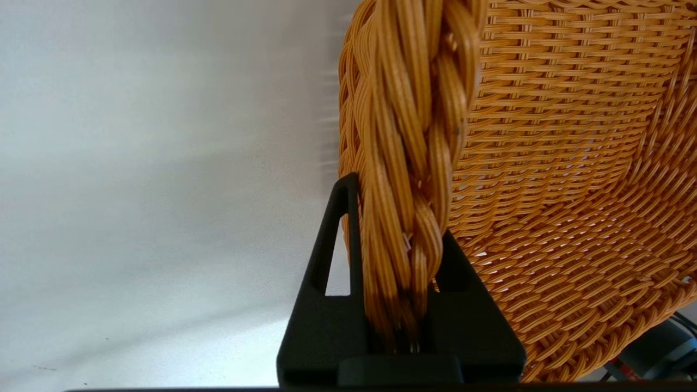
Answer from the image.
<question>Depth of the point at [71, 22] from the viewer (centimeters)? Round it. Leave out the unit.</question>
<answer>11</answer>
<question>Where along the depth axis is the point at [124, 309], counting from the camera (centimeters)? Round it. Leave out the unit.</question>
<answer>17</answer>
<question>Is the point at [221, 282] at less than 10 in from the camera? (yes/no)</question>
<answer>yes</answer>
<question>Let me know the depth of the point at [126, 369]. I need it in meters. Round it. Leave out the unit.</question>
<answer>0.19</answer>
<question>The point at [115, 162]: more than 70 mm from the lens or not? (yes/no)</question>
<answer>yes</answer>
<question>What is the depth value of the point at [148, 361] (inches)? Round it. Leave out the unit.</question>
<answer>8</answer>
